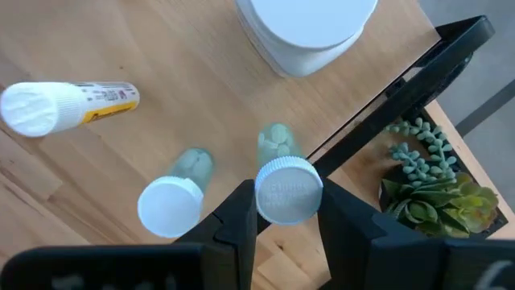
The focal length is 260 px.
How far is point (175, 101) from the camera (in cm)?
15.8
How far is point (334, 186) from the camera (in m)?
0.096
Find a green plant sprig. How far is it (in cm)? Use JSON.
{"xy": [426, 173], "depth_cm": 27.2}
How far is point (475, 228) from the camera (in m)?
0.264
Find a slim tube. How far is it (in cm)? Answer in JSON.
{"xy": [64, 105], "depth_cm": 9.1}
